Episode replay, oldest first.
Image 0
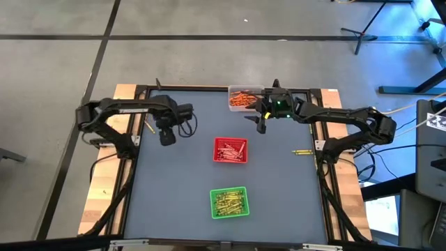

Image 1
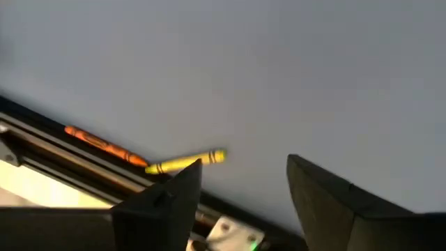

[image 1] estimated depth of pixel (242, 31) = 0.155 metres.
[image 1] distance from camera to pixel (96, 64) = 0.196 metres.
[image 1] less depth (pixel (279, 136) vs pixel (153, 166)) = Pixel (279, 136).
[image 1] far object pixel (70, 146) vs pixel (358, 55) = Pixel (70, 146).
